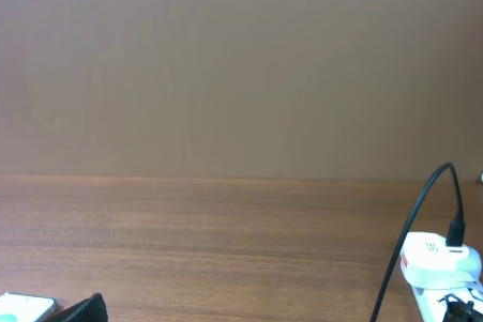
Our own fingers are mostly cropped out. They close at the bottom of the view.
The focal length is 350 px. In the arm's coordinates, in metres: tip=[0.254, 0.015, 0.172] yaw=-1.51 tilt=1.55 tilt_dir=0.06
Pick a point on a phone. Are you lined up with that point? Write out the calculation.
Phone: at (15, 311)
Where the gripper would land, going straight down: below the image
Gap right in the image ≈ -0.259 m
Gap up in the image ≈ 0.181 m
Image right, in the arm's axes = (cos(yaw), sin(yaw)) = (cos(-1.51), sin(-1.51)) = (0.061, -0.998)
Image up, in the arm's axes = (-sin(yaw), cos(yaw)) = (0.998, 0.061)
Move = gap right * image right + gap up * image up = -0.259 * (0.061, -0.998) + 0.181 * (0.998, 0.061) = (0.165, 0.270) m
New position = tip + move = (0.254, 0.015) + (0.165, 0.270) = (0.419, 0.285) m
Length of the move = sqrt(0.165^2 + 0.270^2) = 0.316 m
Lined up (within 0.02 m)? 0.316 >= 0.02, so no
